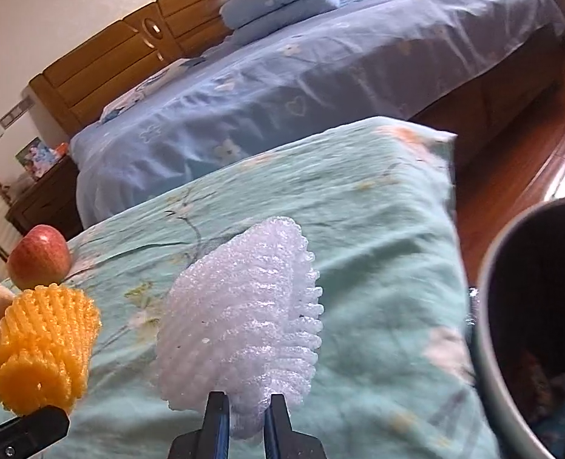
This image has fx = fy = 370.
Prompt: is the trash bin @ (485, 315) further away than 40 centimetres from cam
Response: Nope.

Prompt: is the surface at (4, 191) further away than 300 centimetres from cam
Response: Nope.

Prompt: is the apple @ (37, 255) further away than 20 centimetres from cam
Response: Yep.

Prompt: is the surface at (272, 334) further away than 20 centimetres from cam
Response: Nope.

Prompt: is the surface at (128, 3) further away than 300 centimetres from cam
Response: Nope.

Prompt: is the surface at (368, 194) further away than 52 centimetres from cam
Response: Nope.

